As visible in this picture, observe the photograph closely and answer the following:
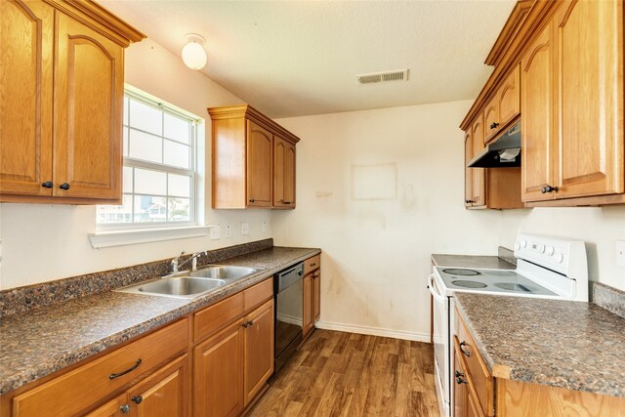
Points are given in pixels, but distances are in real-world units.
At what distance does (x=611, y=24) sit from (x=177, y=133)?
2.39 m

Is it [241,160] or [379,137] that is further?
[379,137]

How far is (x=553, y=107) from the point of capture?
3.65 feet

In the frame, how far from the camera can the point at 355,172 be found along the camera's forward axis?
3.17 metres

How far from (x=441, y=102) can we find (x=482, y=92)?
1.00m

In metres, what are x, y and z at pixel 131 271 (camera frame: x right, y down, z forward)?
(-1.07, 0.37, 1.67)

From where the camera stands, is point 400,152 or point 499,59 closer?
point 499,59

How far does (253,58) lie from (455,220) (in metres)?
2.36

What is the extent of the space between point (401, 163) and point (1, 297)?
3.00 m

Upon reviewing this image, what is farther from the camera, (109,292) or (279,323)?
(279,323)

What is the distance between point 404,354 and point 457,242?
1.19 metres

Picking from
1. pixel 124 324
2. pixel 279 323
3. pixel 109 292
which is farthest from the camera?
pixel 279 323

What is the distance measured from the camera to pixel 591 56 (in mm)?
892

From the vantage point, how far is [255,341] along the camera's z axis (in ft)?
6.19

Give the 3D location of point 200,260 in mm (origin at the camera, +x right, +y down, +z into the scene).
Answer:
(-875, 405, 2223)

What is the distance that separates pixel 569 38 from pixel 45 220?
89.3 inches

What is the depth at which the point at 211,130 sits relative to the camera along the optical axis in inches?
95.8

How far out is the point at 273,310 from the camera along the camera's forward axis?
2.15 m

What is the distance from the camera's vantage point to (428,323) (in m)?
2.91

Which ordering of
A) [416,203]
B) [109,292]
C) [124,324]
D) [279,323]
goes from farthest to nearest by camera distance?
[416,203] → [279,323] → [109,292] → [124,324]

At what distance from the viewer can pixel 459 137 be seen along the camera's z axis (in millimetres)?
2857

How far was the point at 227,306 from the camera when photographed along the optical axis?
159 cm

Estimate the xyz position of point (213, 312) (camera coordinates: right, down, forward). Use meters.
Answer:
(-0.52, 0.55, 1.48)
